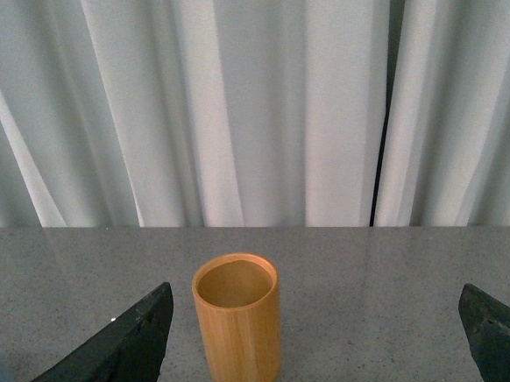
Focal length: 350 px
In this image, the holder at x=237, y=323 sits on the gripper's left.
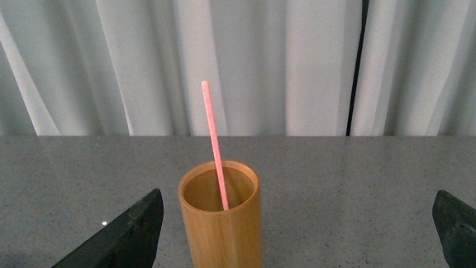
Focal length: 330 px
In this image, the chopstick at x=216, y=145 sits on the gripper's left.
